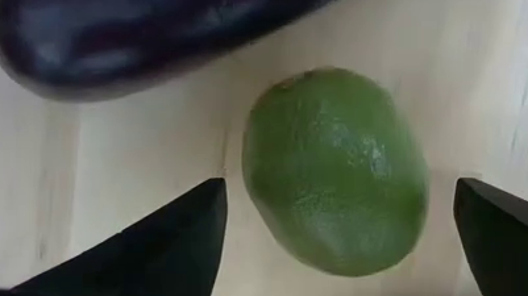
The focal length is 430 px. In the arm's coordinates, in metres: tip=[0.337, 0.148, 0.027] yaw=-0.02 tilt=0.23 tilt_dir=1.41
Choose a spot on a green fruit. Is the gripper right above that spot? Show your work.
Green fruit: at (336, 172)
Going straight down, the gripper lands at: (353, 201)
Offset right in the image: about -0.005 m
Offset up in the image: about 0.009 m
Image right, in the arm's axes = (cos(yaw), sin(yaw)) = (cos(-0.02), sin(-0.02)) = (1.000, -0.020)
Image up, in the arm's axes = (-sin(yaw), cos(yaw)) = (0.020, 1.000)
Move = offset right * image right + offset up * image up = -0.005 * (1.000, -0.020) + 0.009 * (0.020, 1.000) = (-0.005, 0.009) m
Goal = tip + move = (0.337, 0.148) + (-0.005, 0.009) = (0.332, 0.157) m
Distance to move = sqrt((-0.005)^2 + 0.009^2) = 0.010 m
Lined up (within 0.02 m)? 0.010 < 0.02, so yes
